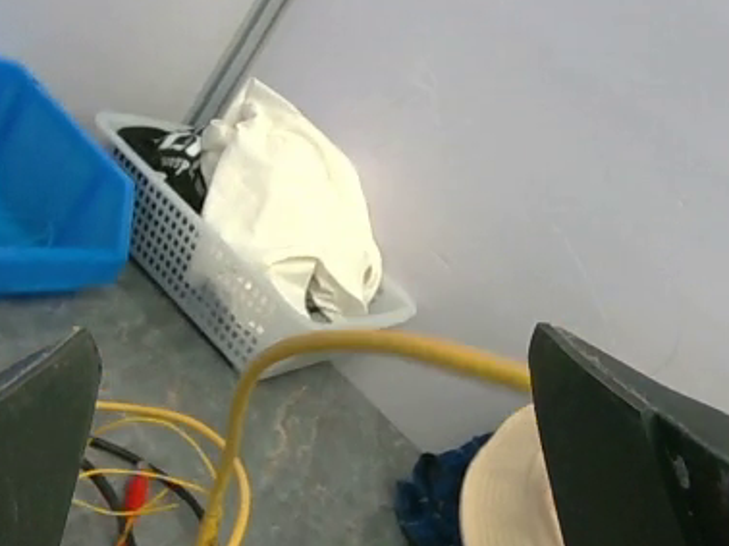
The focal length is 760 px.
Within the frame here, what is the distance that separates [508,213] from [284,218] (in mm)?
248

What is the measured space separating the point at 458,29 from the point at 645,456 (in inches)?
31.77

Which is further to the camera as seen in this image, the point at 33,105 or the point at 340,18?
the point at 340,18

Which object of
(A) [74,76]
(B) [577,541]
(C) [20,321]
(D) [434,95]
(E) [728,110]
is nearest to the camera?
(B) [577,541]

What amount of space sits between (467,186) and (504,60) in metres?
0.141

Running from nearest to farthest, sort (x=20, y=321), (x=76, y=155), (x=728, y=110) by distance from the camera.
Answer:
(x=20, y=321) < (x=76, y=155) < (x=728, y=110)

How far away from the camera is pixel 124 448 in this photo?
0.540m

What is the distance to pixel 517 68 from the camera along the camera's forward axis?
2.691ft

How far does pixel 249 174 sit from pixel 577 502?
26.16 inches

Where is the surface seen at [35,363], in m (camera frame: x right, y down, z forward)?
(-0.053, 0.015, 0.119)

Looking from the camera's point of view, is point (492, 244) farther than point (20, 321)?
Yes

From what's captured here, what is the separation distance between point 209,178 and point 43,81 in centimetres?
20.4

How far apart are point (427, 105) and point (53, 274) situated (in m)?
0.461

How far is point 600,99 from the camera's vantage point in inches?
30.88

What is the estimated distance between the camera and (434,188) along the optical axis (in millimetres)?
865

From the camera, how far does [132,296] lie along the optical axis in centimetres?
72.5

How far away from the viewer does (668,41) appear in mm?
754

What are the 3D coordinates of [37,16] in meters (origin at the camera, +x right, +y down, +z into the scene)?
(-0.319, -0.250, 0.711)

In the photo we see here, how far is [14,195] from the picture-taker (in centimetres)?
70.6

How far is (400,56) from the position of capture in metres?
0.879

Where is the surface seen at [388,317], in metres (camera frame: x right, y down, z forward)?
(0.024, 0.046, 0.794)

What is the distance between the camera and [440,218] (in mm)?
863

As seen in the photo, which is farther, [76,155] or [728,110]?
[728,110]
